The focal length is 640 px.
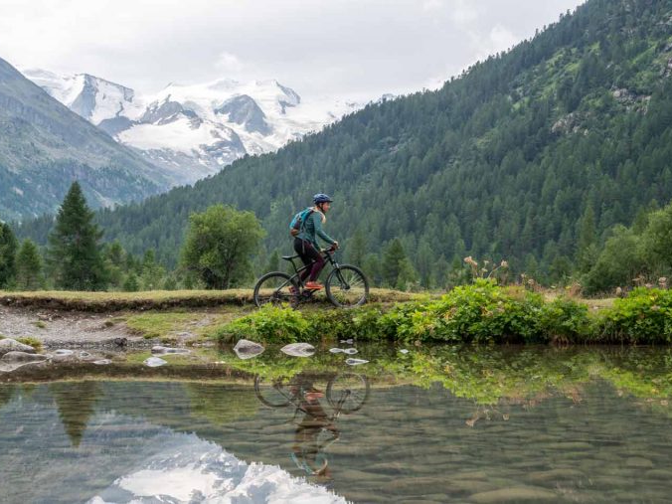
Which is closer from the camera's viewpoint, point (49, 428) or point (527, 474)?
point (527, 474)

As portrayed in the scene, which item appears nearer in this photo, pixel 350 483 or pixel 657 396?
pixel 350 483

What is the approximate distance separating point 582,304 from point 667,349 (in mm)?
2267

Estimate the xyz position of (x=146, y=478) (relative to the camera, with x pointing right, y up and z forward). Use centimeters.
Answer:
(-160, -192, 539)

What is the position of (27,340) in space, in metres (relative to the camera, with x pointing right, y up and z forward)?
(-7.84, -2.25, 16.19)

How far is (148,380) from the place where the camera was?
10849mm

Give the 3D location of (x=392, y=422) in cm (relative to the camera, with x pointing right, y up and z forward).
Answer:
(63, -193, 722)

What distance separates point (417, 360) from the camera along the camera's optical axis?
13458 millimetres

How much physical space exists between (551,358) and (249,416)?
7.93 meters

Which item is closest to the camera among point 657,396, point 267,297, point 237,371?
point 657,396

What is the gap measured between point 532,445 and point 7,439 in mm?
5284

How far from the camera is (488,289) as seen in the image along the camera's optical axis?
17623mm

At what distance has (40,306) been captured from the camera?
2069 centimetres

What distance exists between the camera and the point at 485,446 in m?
6.06

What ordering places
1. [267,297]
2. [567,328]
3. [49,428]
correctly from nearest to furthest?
[49,428]
[567,328]
[267,297]

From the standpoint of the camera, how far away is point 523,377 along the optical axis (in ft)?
34.7

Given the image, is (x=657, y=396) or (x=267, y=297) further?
(x=267, y=297)

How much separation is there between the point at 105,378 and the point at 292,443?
19.4 feet

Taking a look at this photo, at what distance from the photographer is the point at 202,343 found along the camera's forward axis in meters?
17.6

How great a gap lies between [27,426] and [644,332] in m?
14.2

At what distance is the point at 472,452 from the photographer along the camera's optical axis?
5.86 m

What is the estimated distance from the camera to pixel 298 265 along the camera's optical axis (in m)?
20.6

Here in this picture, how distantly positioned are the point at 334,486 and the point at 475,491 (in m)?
1.11
